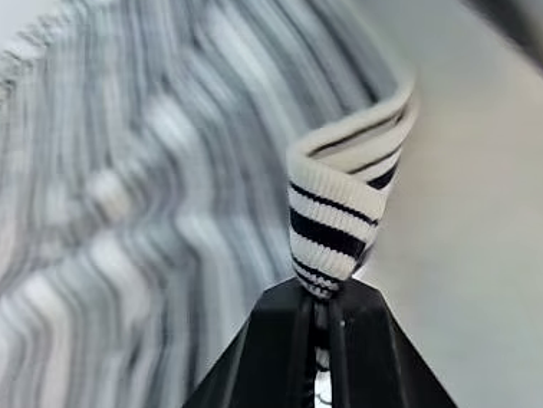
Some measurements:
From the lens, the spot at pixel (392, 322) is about 2.7 inches away.
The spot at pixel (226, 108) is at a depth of 7.5 inches.
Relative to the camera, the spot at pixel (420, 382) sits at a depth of 2.3 inches.
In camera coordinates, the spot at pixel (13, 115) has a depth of 13.7 inches.
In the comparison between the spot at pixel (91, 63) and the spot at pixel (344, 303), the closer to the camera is the spot at pixel (344, 303).
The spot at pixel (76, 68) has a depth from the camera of 12.7 inches.
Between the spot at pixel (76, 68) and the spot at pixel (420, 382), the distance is 12.7 inches.
